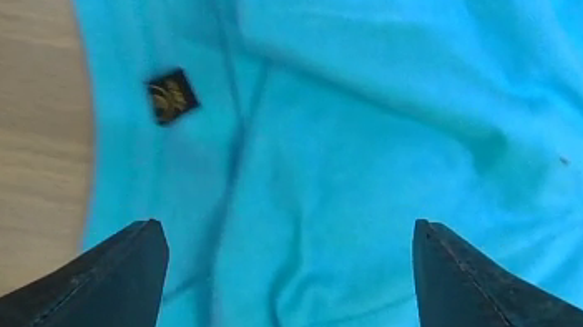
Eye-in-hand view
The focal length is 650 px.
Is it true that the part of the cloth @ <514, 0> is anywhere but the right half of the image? No
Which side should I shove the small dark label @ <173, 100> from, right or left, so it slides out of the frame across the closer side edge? Right
